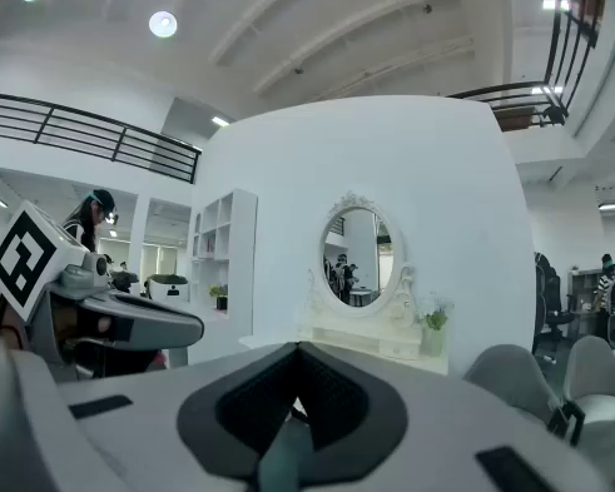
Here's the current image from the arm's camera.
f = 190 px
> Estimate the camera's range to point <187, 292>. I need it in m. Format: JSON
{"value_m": 1.874}
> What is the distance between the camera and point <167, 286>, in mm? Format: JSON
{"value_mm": 1743}
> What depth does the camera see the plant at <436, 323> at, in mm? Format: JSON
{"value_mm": 725}
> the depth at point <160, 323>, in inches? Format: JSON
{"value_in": 4.8}
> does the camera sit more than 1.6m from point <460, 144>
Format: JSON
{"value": false}
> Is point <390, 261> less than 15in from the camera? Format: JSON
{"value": false}
